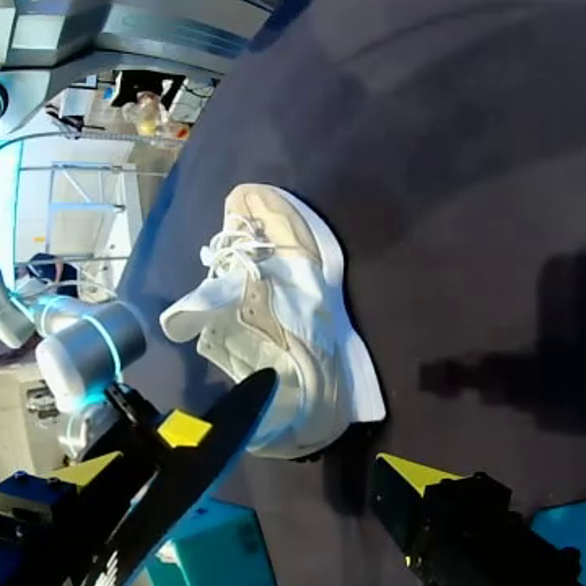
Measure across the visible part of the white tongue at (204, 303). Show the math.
Physical span ~ 8.3 cm
Edges: (165, 334), (245, 273)
Span in the image = sqrt((245 - 165)**2 + (334 - 273)**2) = 101 px
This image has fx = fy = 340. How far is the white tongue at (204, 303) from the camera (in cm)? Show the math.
Depth = focal length * physical span / span in the image = 340 * 8.3 / 101 = 27.9 cm
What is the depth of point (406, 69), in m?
0.217
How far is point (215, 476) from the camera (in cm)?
19.0
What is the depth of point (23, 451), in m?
5.733
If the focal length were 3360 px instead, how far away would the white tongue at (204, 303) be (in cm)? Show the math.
Depth = focal length * physical span / span in the image = 3360 * 8.3 / 101 = 276.1 cm
